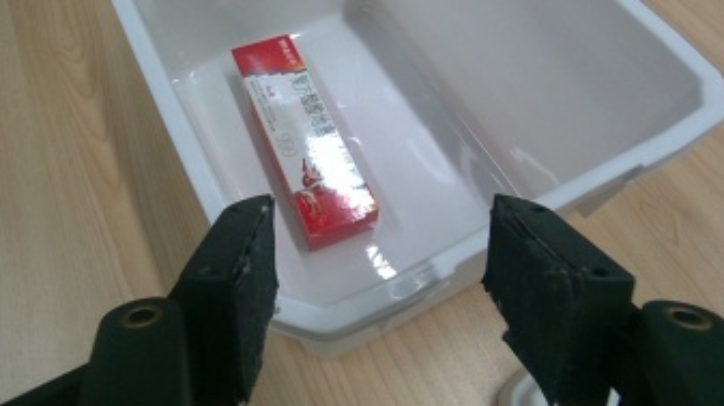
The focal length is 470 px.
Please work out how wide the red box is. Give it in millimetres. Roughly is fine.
Approximately 40 millimeters
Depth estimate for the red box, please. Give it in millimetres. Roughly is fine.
Approximately 253 millimeters
